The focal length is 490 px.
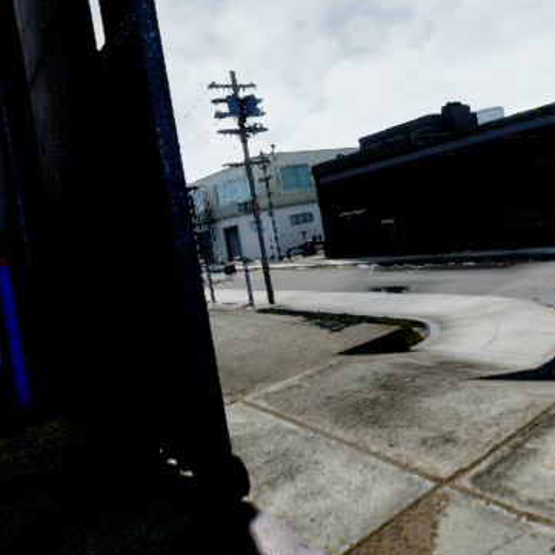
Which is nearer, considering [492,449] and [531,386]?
[492,449]

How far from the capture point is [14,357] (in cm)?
1004

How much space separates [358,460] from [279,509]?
1.11 meters

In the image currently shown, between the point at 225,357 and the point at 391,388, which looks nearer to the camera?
the point at 391,388

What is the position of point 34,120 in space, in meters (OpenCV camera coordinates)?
(-4.58, -3.00, 9.20)

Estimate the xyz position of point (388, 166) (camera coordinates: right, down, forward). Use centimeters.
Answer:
(706, -706, 3014)

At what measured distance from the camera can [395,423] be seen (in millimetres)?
6495

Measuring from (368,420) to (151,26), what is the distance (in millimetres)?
5408

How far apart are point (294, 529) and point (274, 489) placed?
77cm

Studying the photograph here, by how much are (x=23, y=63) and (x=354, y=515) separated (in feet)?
31.0

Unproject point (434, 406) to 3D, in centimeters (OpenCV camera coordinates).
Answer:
(212, 168, 676)

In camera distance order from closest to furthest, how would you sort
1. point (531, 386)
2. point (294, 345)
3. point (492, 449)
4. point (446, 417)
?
point (492, 449) → point (446, 417) → point (531, 386) → point (294, 345)

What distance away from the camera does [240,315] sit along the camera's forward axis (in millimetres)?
16560

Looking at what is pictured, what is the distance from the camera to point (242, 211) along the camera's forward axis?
1931 inches

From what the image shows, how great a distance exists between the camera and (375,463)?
5.63m

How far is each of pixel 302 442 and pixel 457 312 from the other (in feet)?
28.2

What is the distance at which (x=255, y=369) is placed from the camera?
10063 millimetres

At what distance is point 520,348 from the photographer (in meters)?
9.87

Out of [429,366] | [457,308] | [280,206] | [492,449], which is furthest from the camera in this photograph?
[280,206]

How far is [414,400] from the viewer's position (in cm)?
709

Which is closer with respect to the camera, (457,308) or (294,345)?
(294,345)

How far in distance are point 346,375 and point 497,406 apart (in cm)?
277

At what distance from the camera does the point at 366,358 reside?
9.68 meters
